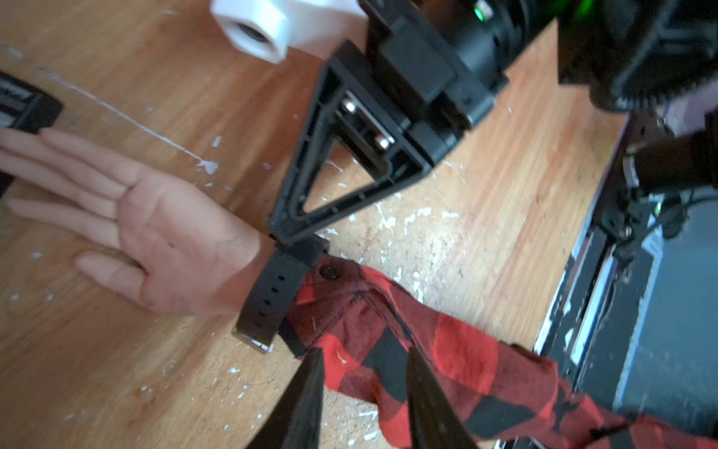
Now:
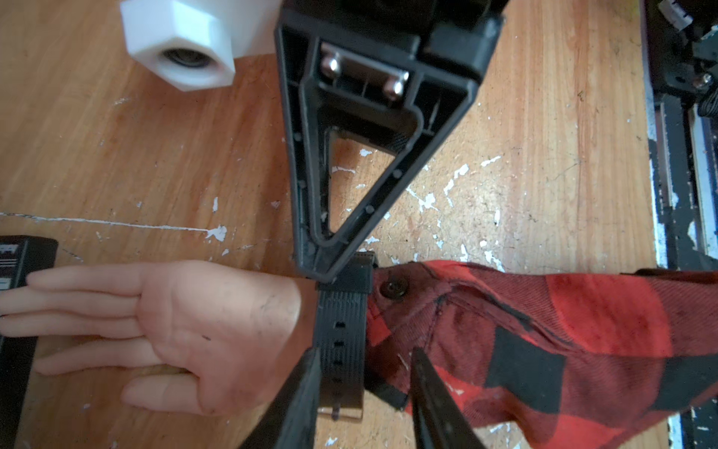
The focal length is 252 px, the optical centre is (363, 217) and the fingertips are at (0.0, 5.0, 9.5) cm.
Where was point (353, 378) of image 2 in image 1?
[274, 318]
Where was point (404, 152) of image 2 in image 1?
[374, 183]
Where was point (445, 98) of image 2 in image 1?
[410, 165]
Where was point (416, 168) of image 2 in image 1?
[381, 196]
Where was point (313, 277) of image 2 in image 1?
[276, 236]
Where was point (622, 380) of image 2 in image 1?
[453, 400]
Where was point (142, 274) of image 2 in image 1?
[140, 172]
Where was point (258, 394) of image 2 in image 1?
[194, 305]
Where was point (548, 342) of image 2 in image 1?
[415, 352]
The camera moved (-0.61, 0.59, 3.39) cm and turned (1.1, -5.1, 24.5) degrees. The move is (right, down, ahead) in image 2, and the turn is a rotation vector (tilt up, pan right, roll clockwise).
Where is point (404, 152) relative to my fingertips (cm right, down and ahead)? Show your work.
In image 1: (374, 183)
Lens distortion: small
Corrected for the turn = (374, 183) rotated by (-1.1, 5.1, -24.5) degrees = (382, 181)
Parallax in y = 181 - 152 = 29 px
Pixels from centre = 181 - 217 = -36 px
Depth = (focal length * move down - pixels from centre * move ahead) / parallax = (252 * 0.59 - (-36) * 3.39) / 29 = (148.68 - (-122.04)) / 29 = 270.72 / 29 = 9.3 cm
Right of the camera: about 1.5 cm
Down from the camera: about -2.2 cm
From the fingertips = (right, down, depth) - fingertips = (1.5, -2.2, 9.3) - (0.0, 5.0, 9.5) = (1.5, -7.2, -0.2) cm
Would the fingertips close on that exact spot? no
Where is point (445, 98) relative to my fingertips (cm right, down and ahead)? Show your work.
In image 1: (410, 165)
Lens distortion: small, but non-square pixels can throw off triangulation
Depth by eye: about 8.6 cm
Right of the camera: about 2.8 cm
Down from the camera: about -3.8 cm
From the fingertips = (right, down, depth) - fingertips = (2.8, -3.8, 8.6) - (0.0, 5.0, 9.5) = (2.8, -8.8, -0.9) cm
Would the fingertips close on that exact spot? no
